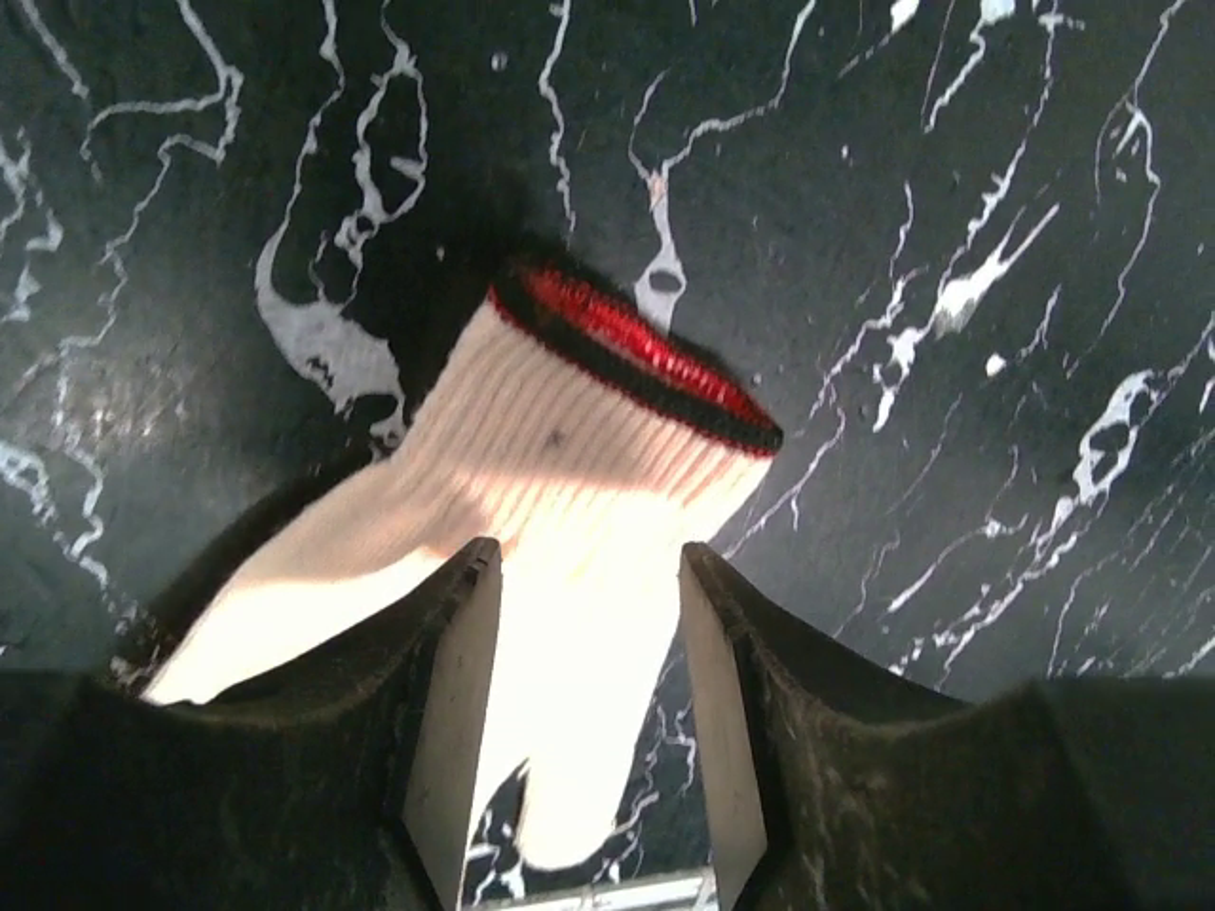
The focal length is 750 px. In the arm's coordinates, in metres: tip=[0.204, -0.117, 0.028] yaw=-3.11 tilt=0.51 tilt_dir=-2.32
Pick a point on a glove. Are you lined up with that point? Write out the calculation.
Glove: at (576, 437)
Spot straight below the gripper: (570, 525)
Gap right in the picture ≈ 0.002 m
Gap up in the picture ≈ 0.022 m
Picture right, in the arm's axes = (cos(yaw), sin(yaw)) = (cos(-3.11), sin(-3.11)) = (-1.000, -0.032)
Picture up, in the arm's axes = (-sin(yaw), cos(yaw)) = (0.032, -1.000)
Move = gap right × picture right + gap up × picture up = 0.002 × (-1.000, -0.032) + 0.022 × (0.032, -1.000) = (-0.001, -0.022) m
New position = tip + move = (0.204, -0.117) + (-0.001, -0.022) = (0.203, -0.139) m
Distance to move = √((-0.001)² + (-0.022)²) = 0.022 m
Lined up (within 0.02 m)? 0.022 ≥ 0.02, so no
